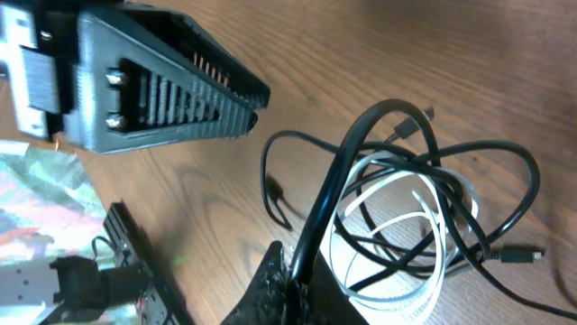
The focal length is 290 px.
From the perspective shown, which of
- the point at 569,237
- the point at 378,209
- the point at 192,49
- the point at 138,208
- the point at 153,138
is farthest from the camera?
the point at 138,208

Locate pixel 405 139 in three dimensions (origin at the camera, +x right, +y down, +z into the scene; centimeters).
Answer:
(12.4, -2.2, 30.2)

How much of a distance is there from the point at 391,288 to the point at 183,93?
0.27m

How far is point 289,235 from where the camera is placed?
373mm

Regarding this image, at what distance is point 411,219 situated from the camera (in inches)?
11.38

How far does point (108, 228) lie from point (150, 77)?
607 millimetres

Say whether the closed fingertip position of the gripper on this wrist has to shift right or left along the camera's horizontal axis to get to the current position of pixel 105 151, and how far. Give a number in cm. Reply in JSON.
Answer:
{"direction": "left", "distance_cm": 8.8}

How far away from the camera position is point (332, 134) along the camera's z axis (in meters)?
0.35

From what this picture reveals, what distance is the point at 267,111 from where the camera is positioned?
1.384 feet

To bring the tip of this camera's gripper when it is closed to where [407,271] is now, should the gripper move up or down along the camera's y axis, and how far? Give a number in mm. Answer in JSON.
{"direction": "down", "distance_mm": 70}

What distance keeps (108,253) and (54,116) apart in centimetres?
55.6

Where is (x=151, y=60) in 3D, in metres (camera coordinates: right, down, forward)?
(-0.059, -0.044, 0.128)

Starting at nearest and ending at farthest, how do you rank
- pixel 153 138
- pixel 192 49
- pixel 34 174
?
pixel 153 138 → pixel 192 49 → pixel 34 174

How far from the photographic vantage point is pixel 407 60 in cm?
31.1

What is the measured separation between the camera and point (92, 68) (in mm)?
125

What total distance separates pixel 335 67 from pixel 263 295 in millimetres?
339

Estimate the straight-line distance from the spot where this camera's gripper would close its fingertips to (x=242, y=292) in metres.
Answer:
0.35

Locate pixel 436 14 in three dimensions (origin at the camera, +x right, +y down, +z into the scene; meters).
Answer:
(0.156, -0.151, 0.299)

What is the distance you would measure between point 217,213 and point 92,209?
2.637 feet

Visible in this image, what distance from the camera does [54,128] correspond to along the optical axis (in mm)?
136

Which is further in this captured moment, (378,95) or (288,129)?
(288,129)

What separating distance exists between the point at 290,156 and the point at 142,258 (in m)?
0.35

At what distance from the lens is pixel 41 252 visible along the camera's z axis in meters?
0.98

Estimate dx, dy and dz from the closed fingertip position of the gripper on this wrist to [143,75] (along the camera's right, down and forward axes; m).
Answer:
(-0.067, -0.076, 0.043)

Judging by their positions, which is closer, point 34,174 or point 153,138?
point 153,138

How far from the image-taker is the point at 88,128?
0.14 m

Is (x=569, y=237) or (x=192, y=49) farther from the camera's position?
(x=569, y=237)
